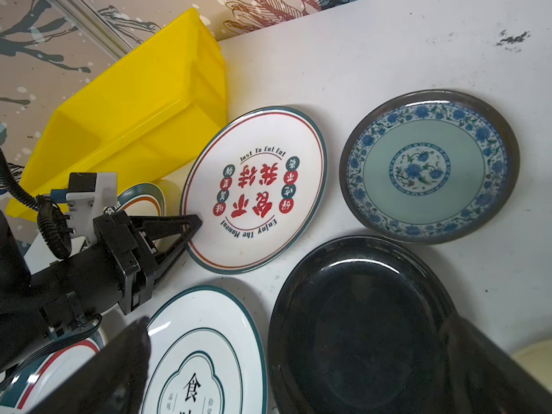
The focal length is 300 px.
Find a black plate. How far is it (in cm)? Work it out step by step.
Position in the image: (356, 352)
Edges: (268, 334), (437, 334)
Apparent span = 437 - 268 = 169 px
Real span ≈ 13.3 cm
Distance = focal length · real span / apparent span = 300 · 13.3 / 169 = 23.6 cm
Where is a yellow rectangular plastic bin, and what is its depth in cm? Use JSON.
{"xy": [173, 73], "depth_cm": 58.9}
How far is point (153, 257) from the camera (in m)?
0.299
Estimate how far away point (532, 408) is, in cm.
6.2
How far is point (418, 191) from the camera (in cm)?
27.2
